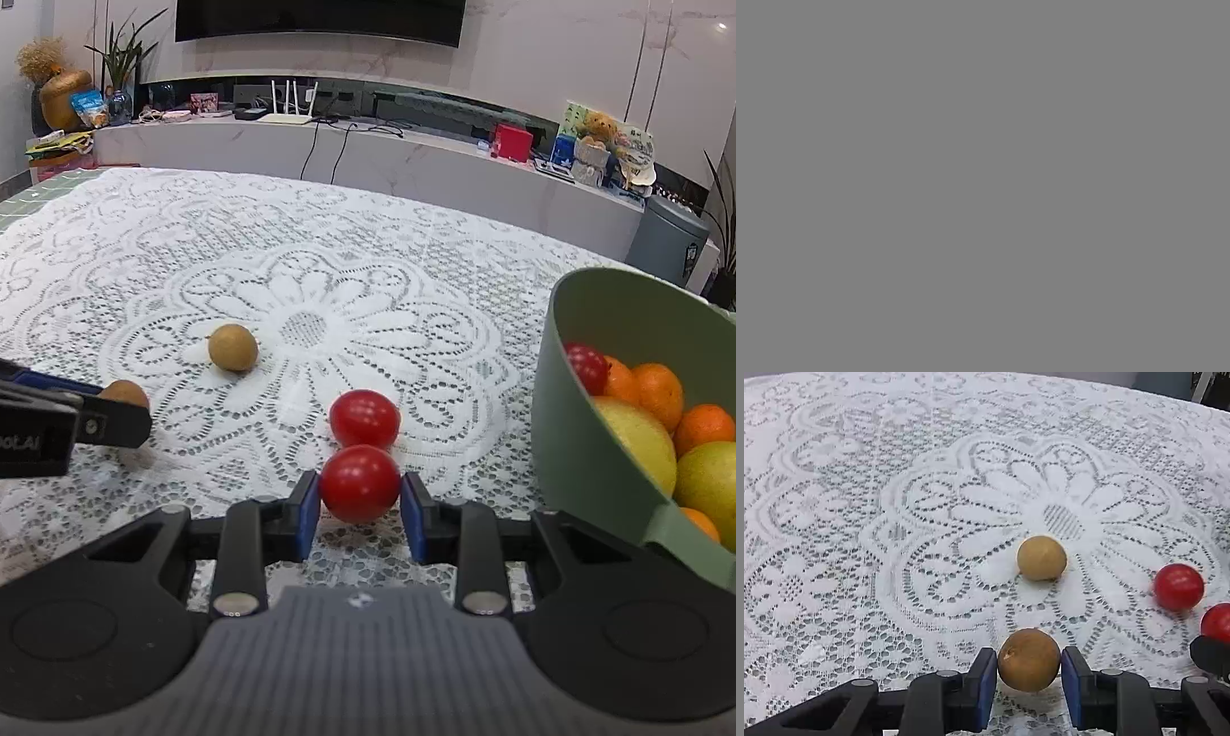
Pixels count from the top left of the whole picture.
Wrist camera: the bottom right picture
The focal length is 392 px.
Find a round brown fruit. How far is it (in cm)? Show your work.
Position in the image: (1029, 659)
Endpoints: (1022, 691), (1035, 627)
Apparent size = √((1035 − 1022)² + (691 − 627)²) = 65 px
Real size ≈ 2.6 cm
Distance = focal length × real size / apparent size = 392 × 2.6 / 65 = 15.7 cm
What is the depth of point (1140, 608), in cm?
22.6
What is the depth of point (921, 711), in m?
0.083
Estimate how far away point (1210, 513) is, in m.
0.316
